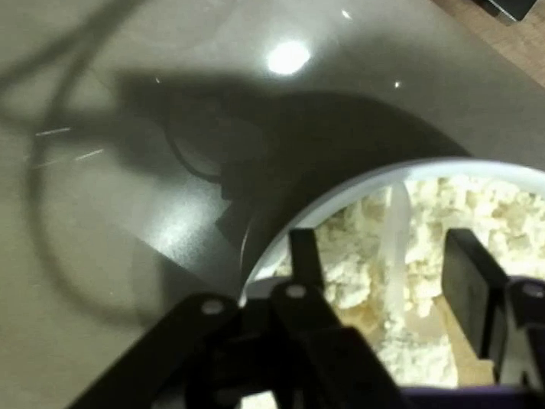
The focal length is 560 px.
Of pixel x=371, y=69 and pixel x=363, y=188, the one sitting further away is pixel x=371, y=69.
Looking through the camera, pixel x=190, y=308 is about 11.9 cm away.
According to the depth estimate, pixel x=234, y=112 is 24.6 cm from the camera.
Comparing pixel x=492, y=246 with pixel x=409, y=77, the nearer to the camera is pixel x=492, y=246.
